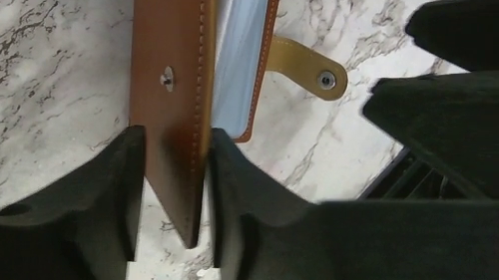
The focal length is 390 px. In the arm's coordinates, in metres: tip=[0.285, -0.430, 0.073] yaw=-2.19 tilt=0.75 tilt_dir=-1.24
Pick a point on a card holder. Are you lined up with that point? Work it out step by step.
Card holder: at (206, 44)
Going straight down, the gripper lands at: (149, 115)
Error right in the image: about -0.002 m
Error up in the image: about 0.039 m
Image right, in the arm's axes = (cos(yaw), sin(yaw)) = (cos(-2.19), sin(-2.19)) = (-0.580, -0.814)
Image up, in the arm's axes = (-sin(yaw), cos(yaw)) = (0.814, -0.580)
Move = error right * image right + error up * image up = -0.002 * (-0.580, -0.814) + 0.039 * (0.814, -0.580) = (0.033, -0.021) m
Goal = tip + move = (0.285, -0.430) + (0.033, -0.021) = (0.318, -0.451) m
Length of the move = sqrt(0.033^2 + (-0.021)^2) = 0.039 m
Lined up (within 0.02 m)? 0.039 >= 0.02, so no
